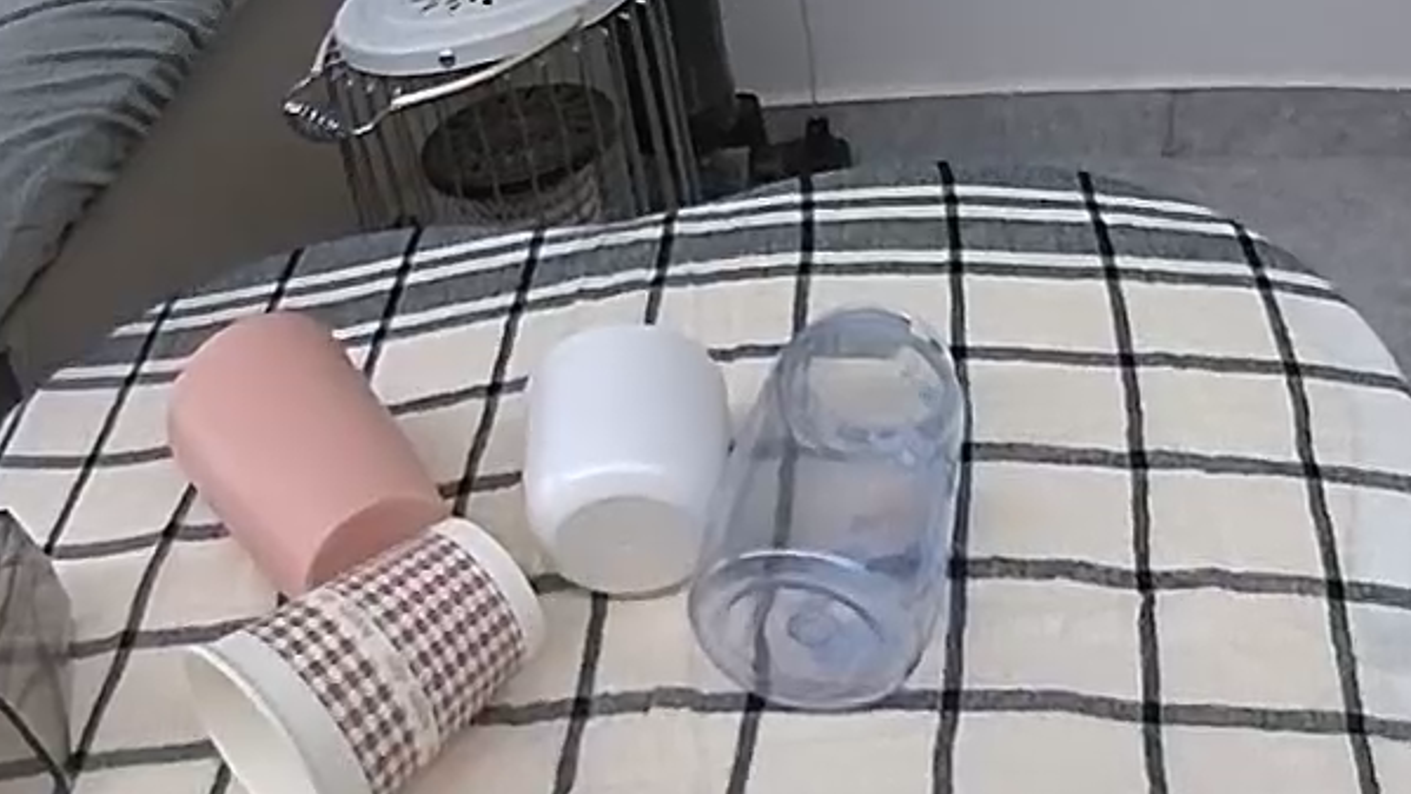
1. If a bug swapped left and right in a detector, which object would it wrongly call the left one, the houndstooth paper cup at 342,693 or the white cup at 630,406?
The white cup
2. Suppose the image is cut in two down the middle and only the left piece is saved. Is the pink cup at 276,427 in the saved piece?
Yes
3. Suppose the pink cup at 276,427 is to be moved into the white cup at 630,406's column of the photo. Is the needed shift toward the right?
Yes
